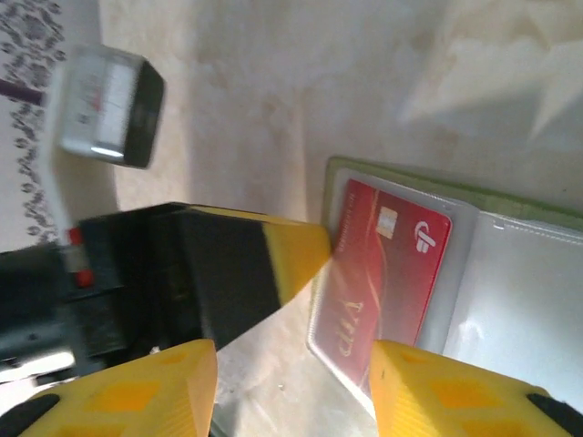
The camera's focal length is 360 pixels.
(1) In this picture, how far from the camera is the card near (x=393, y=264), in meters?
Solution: 0.137
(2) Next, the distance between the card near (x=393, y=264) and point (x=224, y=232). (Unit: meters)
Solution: 0.066
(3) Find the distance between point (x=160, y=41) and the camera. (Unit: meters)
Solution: 0.312
